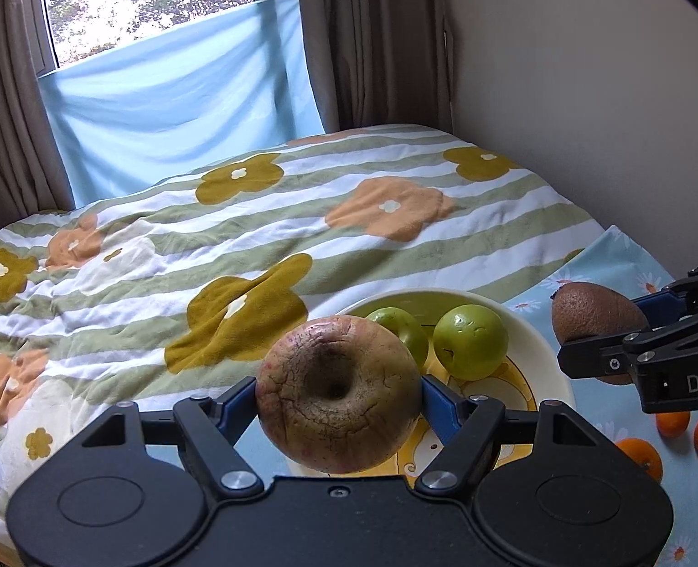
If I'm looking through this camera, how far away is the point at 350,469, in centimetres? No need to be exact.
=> approx. 11 cm
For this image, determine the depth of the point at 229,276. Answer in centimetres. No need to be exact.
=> approx. 64 cm
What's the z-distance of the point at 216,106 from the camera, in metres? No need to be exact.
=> approx. 1.16 m
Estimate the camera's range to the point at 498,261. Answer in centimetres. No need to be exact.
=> approx. 59 cm
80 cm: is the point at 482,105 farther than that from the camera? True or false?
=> true
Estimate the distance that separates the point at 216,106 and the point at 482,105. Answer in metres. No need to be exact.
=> approx. 1.03 m
